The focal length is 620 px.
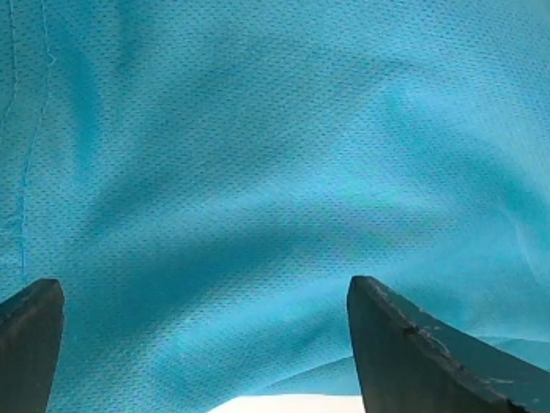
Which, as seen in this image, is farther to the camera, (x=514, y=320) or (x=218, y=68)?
(x=514, y=320)

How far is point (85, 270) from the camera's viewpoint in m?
0.172

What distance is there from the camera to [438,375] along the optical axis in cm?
9.6

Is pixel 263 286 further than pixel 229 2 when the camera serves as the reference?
Yes

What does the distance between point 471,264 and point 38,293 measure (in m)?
0.175

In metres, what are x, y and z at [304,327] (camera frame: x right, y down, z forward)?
(0.010, 0.042, 0.216)

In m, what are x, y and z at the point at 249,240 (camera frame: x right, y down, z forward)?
(-0.008, 0.011, 0.192)

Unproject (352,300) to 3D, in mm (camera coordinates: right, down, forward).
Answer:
(18, 23, 152)

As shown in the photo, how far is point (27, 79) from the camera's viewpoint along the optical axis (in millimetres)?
141

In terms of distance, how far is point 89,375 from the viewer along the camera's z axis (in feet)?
0.568

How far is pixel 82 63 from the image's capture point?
0.147 m

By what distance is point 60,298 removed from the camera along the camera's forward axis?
146mm

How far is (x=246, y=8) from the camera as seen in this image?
158mm

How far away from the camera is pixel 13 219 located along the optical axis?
0.154 m

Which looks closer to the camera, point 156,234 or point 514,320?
point 156,234

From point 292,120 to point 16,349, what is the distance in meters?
0.100

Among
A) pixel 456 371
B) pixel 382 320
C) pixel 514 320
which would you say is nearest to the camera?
pixel 456 371

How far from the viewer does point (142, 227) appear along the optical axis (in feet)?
0.572

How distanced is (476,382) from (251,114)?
0.105 m

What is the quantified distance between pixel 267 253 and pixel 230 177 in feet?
0.097

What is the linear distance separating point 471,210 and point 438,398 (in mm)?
147

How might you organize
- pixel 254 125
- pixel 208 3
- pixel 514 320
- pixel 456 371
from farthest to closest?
pixel 514 320 > pixel 254 125 > pixel 208 3 > pixel 456 371

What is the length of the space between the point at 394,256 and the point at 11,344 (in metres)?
0.146
